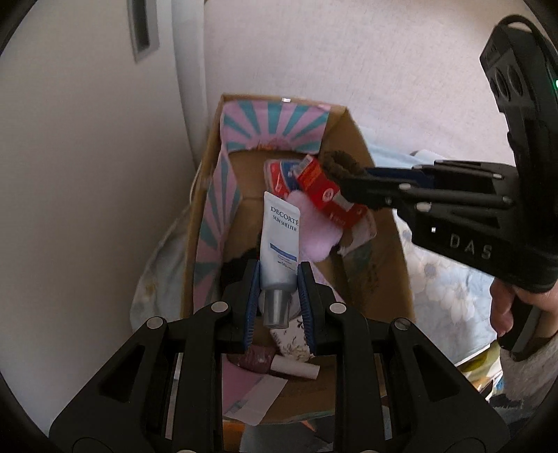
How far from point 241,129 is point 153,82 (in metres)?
0.13

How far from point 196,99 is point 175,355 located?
1.019ft

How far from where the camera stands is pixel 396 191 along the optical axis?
0.283 ft

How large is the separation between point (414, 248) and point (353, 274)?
0.503ft

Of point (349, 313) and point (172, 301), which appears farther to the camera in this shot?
point (172, 301)

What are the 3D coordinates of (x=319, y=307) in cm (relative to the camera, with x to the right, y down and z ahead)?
(1.6, 3.4, 8.0)

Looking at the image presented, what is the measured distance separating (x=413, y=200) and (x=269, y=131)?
0.23 meters

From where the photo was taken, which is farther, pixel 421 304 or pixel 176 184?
pixel 176 184

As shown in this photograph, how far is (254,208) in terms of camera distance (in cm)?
25.4

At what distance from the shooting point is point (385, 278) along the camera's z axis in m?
0.16

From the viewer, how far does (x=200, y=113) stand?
27.8 cm

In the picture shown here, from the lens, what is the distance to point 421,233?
0.07 meters

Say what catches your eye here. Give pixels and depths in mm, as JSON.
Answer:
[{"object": "pink puff", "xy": [314, 230], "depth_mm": 201}, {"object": "cardboard box", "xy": [380, 223], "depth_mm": 167}, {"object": "white sunscreen tube", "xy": [281, 240], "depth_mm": 124}, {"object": "white cap", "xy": [279, 364], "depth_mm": 158}]

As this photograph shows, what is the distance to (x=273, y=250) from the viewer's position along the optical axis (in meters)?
0.12

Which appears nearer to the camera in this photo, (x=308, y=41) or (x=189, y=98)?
(x=308, y=41)

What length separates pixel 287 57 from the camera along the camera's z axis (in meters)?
0.21

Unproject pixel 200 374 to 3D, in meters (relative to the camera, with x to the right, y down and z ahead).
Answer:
(-0.022, 0.042, 0.044)

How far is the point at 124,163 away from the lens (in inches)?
7.04
